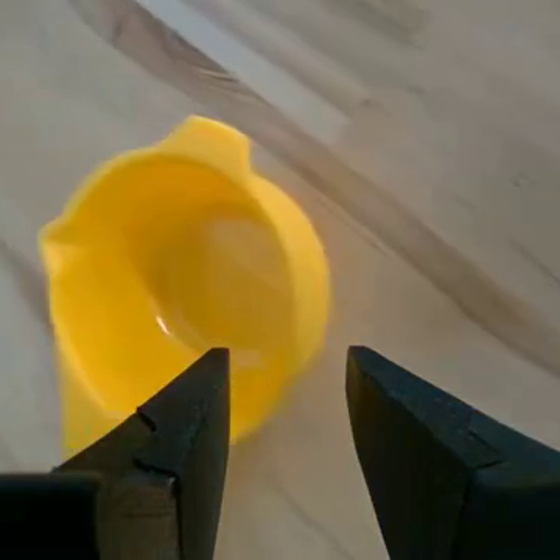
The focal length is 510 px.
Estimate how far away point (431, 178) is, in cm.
12.7
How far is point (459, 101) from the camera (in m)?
0.12
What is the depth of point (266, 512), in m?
0.16
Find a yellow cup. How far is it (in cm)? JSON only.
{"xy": [185, 262], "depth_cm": 15.7}
